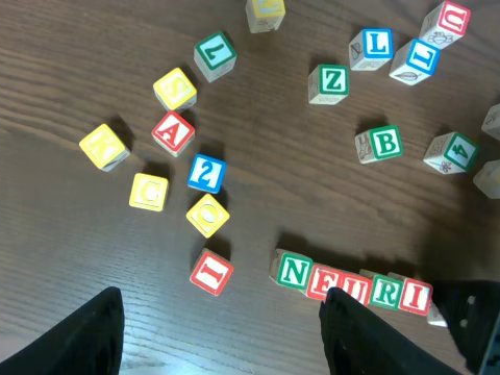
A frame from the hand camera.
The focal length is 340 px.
Q: What does the yellow-faced block @ 207,215 measure across?
A: 29 mm
